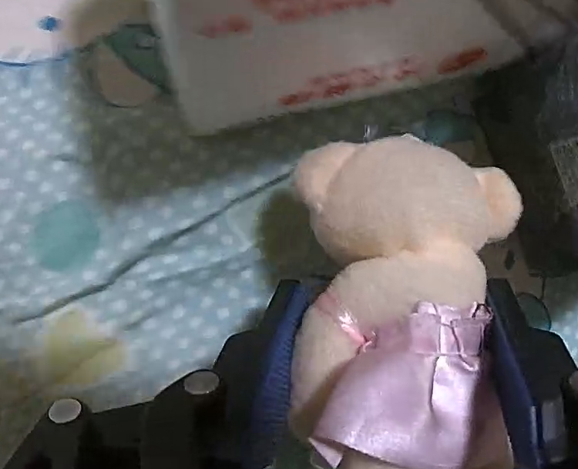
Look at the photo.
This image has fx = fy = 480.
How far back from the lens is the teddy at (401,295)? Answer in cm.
10.1 centimetres or so.
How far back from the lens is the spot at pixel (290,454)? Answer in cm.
13.6 centimetres or so.
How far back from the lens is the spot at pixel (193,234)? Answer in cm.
13.9 centimetres or so.
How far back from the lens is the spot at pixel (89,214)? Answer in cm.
13.1 centimetres or so.
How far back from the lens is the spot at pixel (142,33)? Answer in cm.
14.0 centimetres or so.
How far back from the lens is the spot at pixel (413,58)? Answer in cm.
11.1 centimetres or so.
